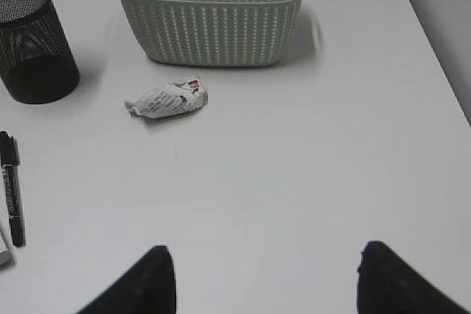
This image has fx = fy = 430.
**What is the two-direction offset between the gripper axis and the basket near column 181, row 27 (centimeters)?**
Left: 8.7 cm, up: 3.7 cm

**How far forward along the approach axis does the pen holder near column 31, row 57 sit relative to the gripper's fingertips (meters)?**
Around 0.353 m

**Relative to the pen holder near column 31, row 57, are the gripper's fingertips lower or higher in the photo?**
Lower

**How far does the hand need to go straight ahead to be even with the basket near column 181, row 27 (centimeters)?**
Around 39.7 cm

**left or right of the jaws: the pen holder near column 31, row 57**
Left

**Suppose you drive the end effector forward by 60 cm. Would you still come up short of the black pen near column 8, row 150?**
No

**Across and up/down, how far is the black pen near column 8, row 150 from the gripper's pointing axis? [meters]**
Left: 0.243 m, down: 0.066 m

